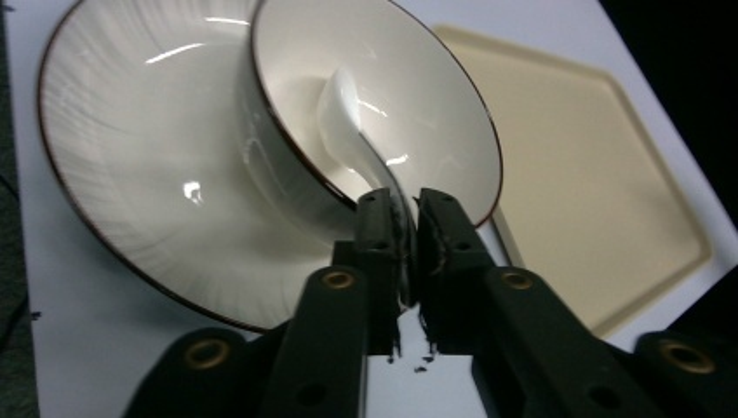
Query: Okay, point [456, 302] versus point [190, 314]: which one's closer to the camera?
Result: Point [456, 302].
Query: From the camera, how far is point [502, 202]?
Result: 27.3cm.
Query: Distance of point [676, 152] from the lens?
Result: 56.9cm.
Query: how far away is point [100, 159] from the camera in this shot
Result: 13.2cm.
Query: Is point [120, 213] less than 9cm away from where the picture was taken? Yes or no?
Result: No.
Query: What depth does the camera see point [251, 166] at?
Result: 12.9cm.
